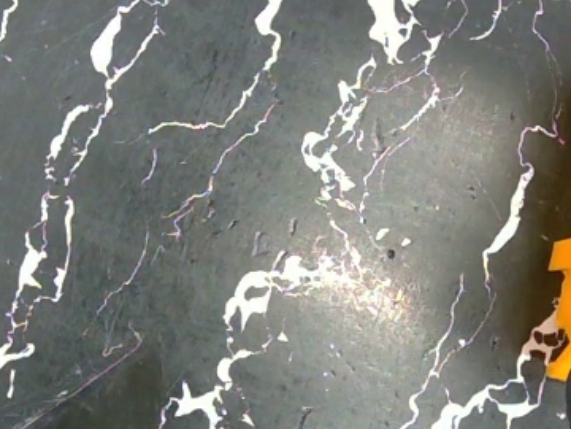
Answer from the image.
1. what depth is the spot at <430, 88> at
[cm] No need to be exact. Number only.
33
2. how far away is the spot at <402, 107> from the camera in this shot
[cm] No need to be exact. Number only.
32
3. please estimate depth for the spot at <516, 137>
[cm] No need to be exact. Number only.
33
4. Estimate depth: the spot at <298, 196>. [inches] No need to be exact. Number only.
12
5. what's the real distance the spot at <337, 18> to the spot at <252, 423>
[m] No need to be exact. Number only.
0.19
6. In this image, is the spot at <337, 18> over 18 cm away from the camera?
Yes.
